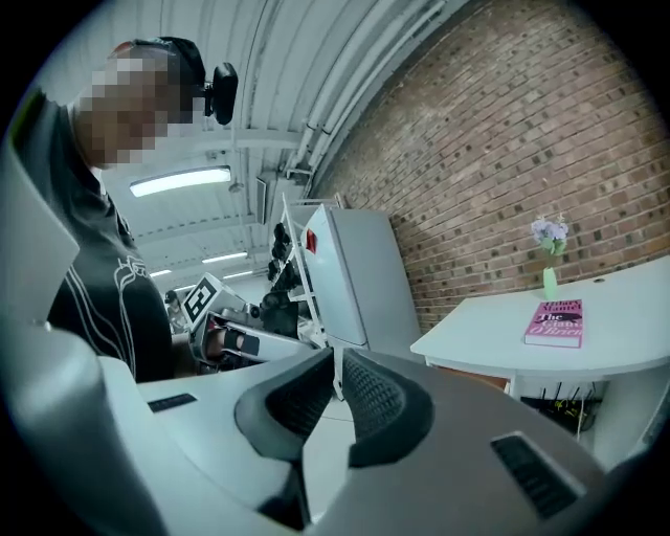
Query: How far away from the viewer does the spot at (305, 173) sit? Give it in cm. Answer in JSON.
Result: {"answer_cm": 208.7}
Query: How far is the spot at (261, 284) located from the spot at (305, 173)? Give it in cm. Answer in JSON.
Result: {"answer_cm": 345.0}
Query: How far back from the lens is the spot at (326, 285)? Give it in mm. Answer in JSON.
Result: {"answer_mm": 1169}
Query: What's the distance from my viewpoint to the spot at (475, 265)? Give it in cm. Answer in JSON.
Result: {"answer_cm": 81.6}
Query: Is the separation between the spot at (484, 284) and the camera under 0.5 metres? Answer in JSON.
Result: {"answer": false}
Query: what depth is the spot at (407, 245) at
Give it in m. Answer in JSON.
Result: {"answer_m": 1.262}
